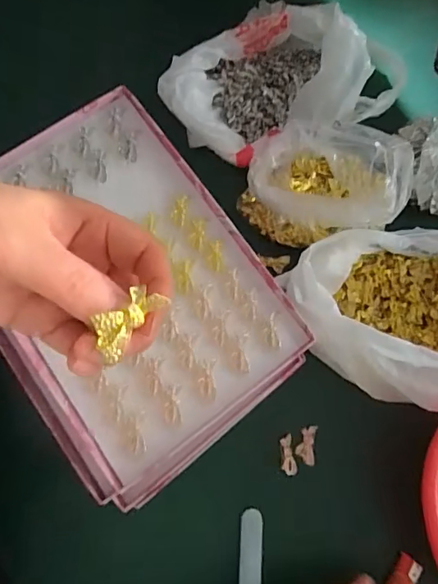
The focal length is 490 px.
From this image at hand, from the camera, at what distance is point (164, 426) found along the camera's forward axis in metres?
0.396

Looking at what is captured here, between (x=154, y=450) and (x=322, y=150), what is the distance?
0.959 feet

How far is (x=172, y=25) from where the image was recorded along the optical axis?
0.629m

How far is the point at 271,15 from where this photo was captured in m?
0.490

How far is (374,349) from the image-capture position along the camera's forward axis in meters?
0.414

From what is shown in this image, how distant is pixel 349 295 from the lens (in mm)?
463

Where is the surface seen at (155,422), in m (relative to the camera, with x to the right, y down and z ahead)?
(-0.046, 0.097, 0.396)

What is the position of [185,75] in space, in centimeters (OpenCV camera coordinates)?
(-3.1, -22.3, 47.6)

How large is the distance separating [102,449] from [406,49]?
1.770 feet

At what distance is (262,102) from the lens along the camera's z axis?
19.73 inches

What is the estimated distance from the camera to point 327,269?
444 millimetres

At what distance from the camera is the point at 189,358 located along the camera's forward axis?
0.411 m

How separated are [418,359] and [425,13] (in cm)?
41.7

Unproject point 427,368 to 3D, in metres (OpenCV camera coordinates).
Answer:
(0.177, 0.060, 0.406)

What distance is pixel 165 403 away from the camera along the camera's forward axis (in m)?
0.401
